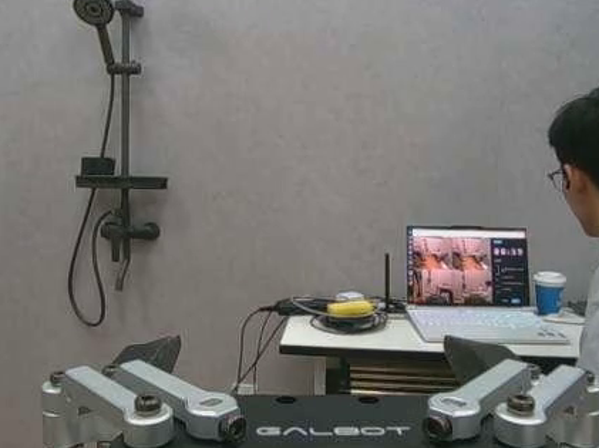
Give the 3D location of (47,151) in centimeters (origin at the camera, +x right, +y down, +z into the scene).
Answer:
(-84.8, -24.5, 186.0)

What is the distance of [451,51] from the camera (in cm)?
172.8

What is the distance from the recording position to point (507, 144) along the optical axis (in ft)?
5.70

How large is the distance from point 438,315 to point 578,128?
2.392ft

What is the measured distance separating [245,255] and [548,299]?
36.20 inches

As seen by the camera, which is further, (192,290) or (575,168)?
(192,290)

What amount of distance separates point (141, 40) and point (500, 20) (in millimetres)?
1132

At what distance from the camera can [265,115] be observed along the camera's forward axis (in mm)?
1793

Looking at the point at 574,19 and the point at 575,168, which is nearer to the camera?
the point at 575,168

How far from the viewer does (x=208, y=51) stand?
1.79 metres

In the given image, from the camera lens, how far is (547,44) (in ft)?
5.58

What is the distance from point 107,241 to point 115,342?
1.140 feet

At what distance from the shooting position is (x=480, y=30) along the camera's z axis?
1.71 m

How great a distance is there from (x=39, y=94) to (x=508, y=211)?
1.58 m

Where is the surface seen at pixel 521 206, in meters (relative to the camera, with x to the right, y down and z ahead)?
(0.690, -0.053, 1.749)

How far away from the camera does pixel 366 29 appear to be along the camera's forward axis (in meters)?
1.74

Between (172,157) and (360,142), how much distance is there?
24.12 inches

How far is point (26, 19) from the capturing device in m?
1.83

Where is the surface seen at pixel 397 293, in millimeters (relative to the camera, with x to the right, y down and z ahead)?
(312, 221, 1785)

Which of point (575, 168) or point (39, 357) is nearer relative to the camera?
point (575, 168)

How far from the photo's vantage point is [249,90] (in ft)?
5.87
